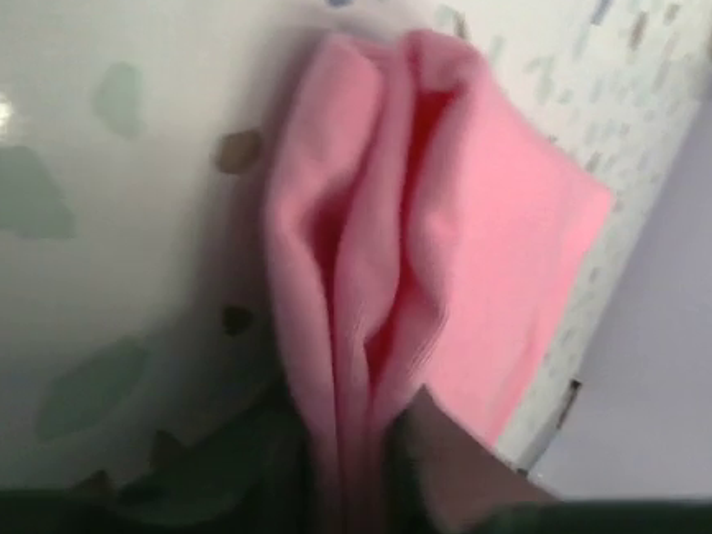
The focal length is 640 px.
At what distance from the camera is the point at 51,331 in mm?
89

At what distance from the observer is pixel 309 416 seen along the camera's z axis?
103 mm

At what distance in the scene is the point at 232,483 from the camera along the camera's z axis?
7.6cm

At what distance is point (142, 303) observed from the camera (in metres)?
0.100

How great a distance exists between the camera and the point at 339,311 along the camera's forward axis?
0.360 feet

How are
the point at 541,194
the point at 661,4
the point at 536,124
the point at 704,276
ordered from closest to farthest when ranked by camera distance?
the point at 541,194, the point at 536,124, the point at 661,4, the point at 704,276

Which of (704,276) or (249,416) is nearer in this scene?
(249,416)

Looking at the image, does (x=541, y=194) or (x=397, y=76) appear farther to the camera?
(x=541, y=194)

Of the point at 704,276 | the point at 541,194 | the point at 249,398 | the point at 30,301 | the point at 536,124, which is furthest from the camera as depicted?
the point at 704,276

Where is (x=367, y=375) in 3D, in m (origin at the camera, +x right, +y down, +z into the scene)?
(0.002, 0.019, 0.111)

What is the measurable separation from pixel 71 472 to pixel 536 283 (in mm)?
147

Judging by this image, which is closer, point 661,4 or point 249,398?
point 249,398

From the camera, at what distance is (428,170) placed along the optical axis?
118 millimetres

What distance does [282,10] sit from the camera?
0.096 metres

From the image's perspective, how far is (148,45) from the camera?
0.080m

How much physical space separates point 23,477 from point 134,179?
4.7cm

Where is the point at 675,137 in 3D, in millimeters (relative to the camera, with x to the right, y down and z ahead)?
(289, -118, 560)

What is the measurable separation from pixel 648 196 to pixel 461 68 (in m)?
0.531

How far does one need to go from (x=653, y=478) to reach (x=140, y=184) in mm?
854

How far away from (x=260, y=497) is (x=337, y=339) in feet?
0.133

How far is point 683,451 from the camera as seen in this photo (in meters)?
0.759

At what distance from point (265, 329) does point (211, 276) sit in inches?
1.00

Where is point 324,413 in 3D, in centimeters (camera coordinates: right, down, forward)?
(-0.5, 2.4, 10.6)
